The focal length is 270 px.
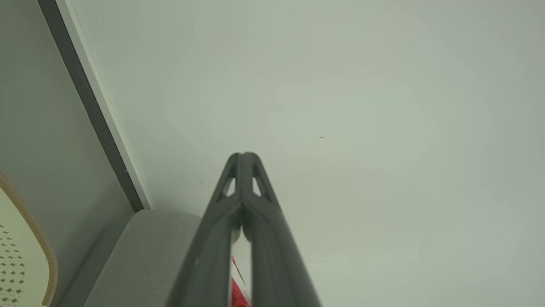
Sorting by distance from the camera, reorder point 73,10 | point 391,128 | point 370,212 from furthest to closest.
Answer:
point 370,212
point 391,128
point 73,10

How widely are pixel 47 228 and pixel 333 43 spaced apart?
2.419ft

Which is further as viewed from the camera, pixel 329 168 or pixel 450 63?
pixel 329 168

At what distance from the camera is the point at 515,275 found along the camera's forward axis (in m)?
0.899

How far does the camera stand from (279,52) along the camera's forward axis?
1.937 feet

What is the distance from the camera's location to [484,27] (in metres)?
0.569

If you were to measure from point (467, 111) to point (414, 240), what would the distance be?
40.0cm

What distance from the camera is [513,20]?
56.1 cm

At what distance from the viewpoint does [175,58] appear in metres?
0.586

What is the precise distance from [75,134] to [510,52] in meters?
0.999

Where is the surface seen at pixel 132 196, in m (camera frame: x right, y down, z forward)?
(-0.427, 0.134, 0.795)

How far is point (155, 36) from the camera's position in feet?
1.831

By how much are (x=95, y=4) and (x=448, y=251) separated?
3.782ft

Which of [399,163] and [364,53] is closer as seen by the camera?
[364,53]

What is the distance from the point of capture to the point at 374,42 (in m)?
0.586

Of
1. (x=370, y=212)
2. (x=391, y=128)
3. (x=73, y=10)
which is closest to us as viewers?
(x=73, y=10)

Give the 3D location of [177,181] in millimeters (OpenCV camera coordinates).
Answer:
(-275, 83, 773)

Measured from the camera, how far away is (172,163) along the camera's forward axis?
0.737m

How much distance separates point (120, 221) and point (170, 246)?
0.256 metres

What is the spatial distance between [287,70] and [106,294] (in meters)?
0.626

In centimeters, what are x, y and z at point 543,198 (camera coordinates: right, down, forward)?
(70.8, 11.8, 75.7)

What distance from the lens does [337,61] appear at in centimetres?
60.6

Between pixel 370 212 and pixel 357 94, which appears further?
pixel 370 212
